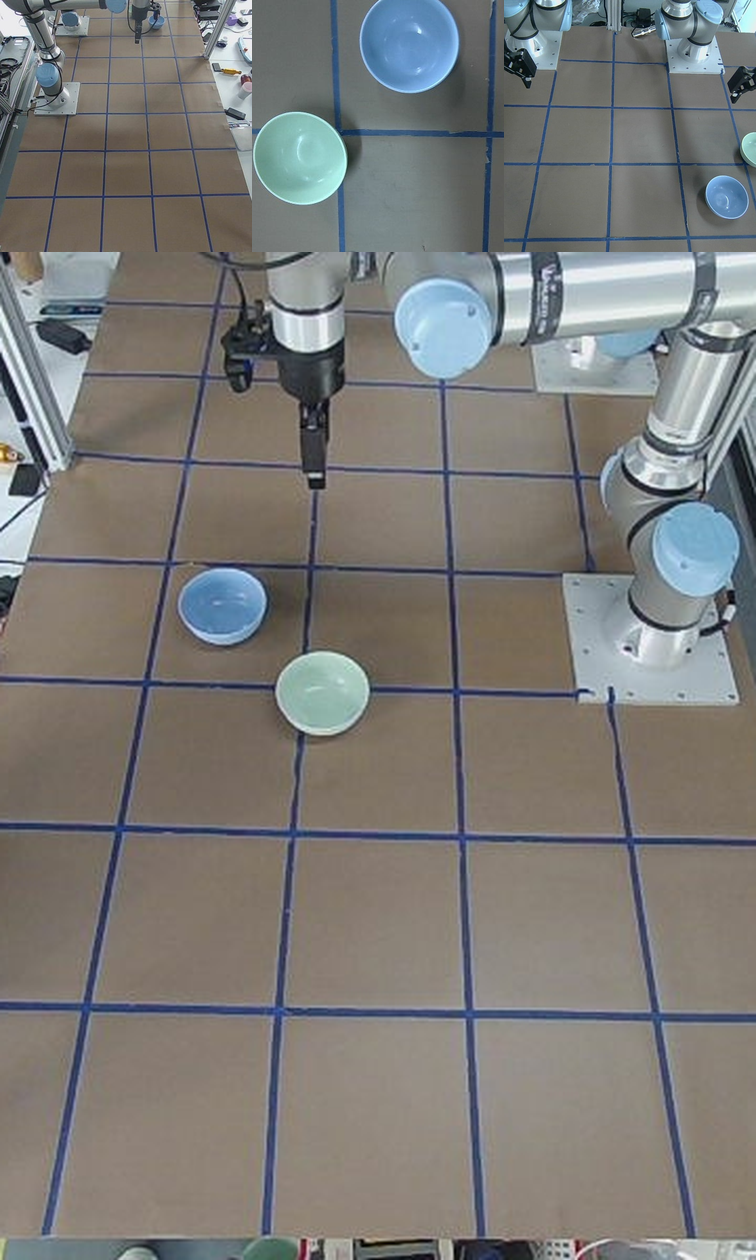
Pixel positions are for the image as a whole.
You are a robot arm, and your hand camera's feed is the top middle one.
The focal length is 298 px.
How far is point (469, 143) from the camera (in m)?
0.47
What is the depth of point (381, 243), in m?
0.50
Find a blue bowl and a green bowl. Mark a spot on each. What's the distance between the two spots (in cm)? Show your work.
Blue bowl: pixel (409, 42), depth ≈ 44.5 cm
Green bowl: pixel (300, 157), depth ≈ 46.9 cm
Offset across the image ≈ 24.4 cm
Depth offset = 46.9 - 44.5 = 2.4 cm
Distance = √(offset across the image² + depth offset²) = √(24.4² + 2.4²) = 24.5 cm
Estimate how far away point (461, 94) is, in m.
0.46
